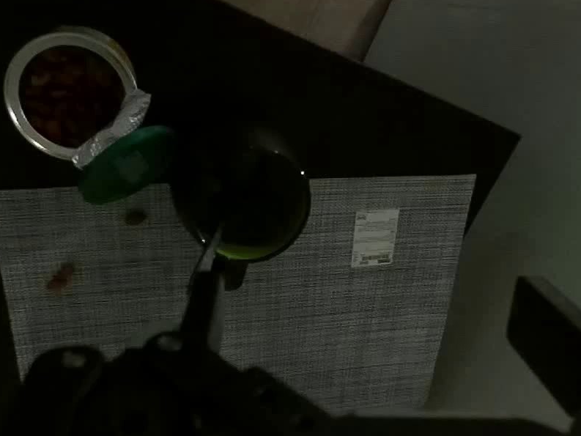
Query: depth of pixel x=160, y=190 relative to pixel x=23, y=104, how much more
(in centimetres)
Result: 6.6 cm
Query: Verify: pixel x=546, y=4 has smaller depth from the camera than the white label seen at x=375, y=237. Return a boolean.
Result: False
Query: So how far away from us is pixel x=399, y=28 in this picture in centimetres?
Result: 104.0 cm
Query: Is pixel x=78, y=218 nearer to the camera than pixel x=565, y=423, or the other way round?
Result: Pixel x=78, y=218
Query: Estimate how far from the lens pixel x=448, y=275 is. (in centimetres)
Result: 58.6 cm
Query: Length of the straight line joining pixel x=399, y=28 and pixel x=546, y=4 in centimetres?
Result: 37.0 cm
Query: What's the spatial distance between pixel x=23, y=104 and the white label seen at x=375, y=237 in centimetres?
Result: 33.6 cm
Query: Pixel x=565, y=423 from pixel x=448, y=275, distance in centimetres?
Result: 18.1 cm
